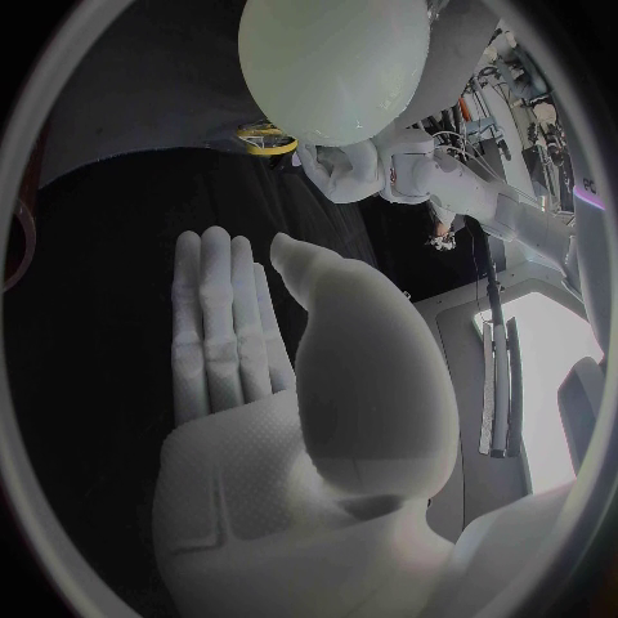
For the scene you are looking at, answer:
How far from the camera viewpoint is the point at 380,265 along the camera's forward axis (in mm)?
2657

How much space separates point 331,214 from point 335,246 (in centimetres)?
28.5

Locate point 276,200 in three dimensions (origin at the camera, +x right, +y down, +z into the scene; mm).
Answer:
(-156, -463, 873)

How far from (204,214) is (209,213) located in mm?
23

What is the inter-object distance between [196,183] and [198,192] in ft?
0.111

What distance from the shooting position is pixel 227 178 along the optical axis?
62.8cm

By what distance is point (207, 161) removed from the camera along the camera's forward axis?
55.3cm

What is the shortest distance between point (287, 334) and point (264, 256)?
290 millimetres

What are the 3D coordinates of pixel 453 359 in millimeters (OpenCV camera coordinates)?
(1530, 441, 1367)

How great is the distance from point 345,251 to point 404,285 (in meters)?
1.601

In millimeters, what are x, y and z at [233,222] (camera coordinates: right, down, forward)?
(-284, -269, 629)

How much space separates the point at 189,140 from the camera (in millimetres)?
184

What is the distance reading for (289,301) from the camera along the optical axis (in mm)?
798

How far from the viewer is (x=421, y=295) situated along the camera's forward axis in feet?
8.032

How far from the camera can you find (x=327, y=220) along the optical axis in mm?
1369

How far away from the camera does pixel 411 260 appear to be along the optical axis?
93.81 inches

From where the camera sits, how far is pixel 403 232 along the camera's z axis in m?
2.319

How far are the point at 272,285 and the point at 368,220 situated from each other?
93.84 inches
